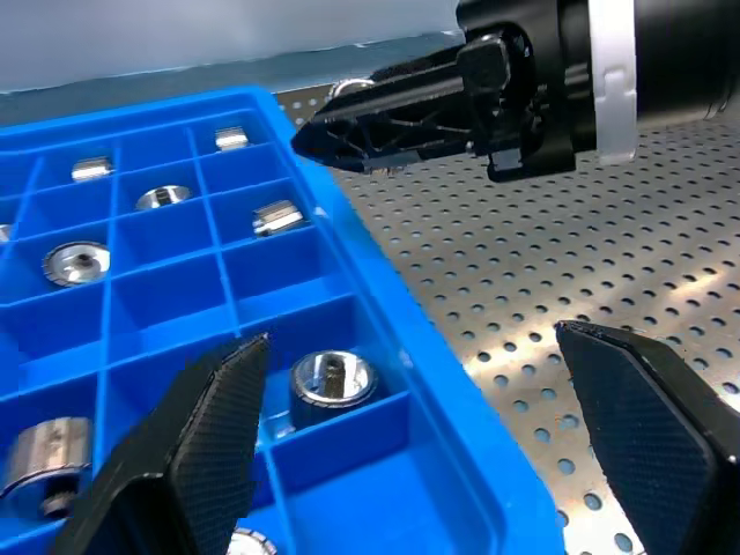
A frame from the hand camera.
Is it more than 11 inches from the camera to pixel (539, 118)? No
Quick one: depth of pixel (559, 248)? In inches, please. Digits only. 11.2
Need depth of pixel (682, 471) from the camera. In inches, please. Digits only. 2.6
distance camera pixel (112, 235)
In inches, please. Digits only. 9.3
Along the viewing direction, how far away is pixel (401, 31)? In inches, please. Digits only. 23.8
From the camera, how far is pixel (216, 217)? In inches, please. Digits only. 10.5
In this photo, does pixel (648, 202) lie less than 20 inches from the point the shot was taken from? Yes
